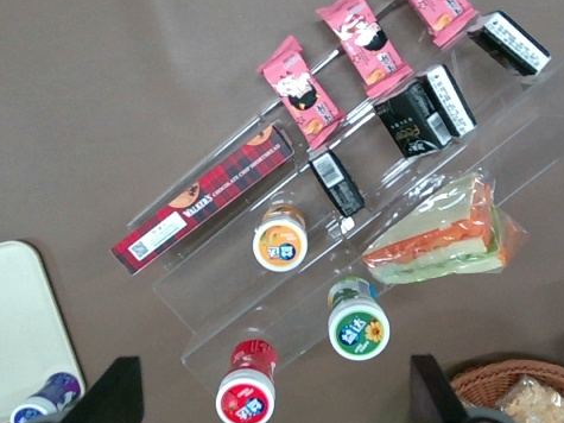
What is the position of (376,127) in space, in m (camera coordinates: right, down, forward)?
(0.126, -0.111, 0.596)

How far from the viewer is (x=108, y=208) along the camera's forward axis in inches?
25.42

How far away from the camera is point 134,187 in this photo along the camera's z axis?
25.07 inches

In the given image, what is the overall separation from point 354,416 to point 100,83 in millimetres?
595

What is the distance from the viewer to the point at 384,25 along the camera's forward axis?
57.2 cm

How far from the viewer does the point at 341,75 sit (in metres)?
0.585

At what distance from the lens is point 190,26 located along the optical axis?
0.588 meters

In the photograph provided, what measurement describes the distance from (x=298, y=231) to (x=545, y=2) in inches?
17.12

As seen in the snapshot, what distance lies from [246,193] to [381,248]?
0.725 ft

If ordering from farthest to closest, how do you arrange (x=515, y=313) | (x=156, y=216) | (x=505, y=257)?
(x=515, y=313) > (x=156, y=216) > (x=505, y=257)

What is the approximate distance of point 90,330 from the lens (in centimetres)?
68.6

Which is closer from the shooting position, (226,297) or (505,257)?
(505,257)

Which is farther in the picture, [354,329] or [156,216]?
[156,216]

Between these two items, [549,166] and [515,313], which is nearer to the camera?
[549,166]

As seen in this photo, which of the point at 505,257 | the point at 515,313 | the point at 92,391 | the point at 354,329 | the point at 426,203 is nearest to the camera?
the point at 92,391

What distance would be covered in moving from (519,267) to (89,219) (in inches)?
23.84

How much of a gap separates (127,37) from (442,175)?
17.71 inches

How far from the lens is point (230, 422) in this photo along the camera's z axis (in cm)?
43.6

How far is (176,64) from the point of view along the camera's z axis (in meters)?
0.599

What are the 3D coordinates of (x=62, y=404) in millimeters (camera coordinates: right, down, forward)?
(-305, 269, 656)

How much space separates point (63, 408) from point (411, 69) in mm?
651

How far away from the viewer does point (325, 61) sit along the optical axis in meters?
0.581

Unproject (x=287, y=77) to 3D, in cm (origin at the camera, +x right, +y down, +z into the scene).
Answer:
(0.7, -15.5, 52.9)
